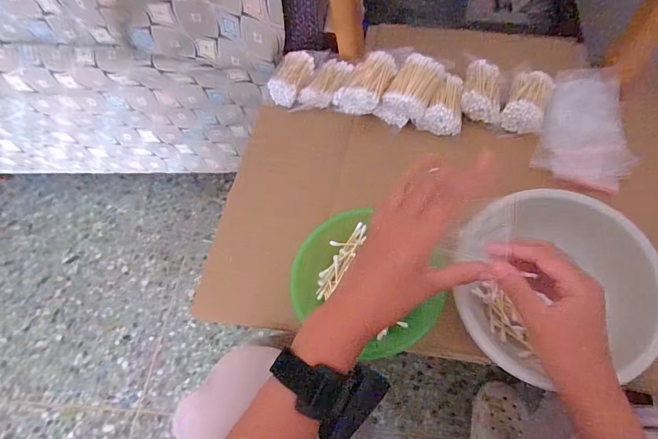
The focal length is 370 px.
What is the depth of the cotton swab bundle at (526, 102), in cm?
49.1
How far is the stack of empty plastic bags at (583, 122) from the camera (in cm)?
49.0
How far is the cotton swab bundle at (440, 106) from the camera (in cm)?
49.9
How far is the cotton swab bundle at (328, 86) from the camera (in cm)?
53.5
